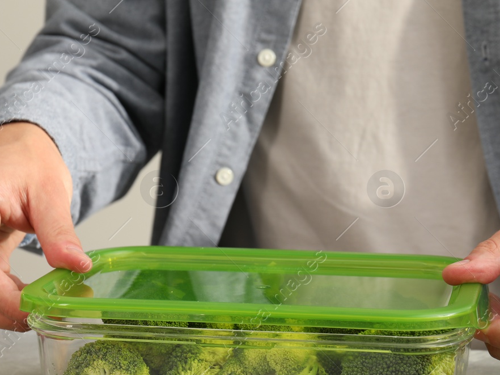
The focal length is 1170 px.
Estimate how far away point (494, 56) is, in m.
0.74
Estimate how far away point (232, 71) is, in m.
0.78
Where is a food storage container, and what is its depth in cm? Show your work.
Location: (257, 352)
Endpoints: (39, 345), (464, 355)
Apparent size = √((464 - 39)² + (355 - 345)²) = 425 px
True size ≈ 20.0 cm
Distance from the camera = focal length · true size / apparent size = 1170 · 20.0 / 425 = 55.1 cm
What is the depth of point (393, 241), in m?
0.80
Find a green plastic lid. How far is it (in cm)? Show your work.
Location: (260, 290)
Endpoints: (28, 286), (485, 293)
Apparent size = √((485 - 28)² + (293 - 286)²) = 457 px
True size ≈ 22.9 cm
Distance from the camera = focal length · true size / apparent size = 1170 · 22.9 / 457 = 58.6 cm
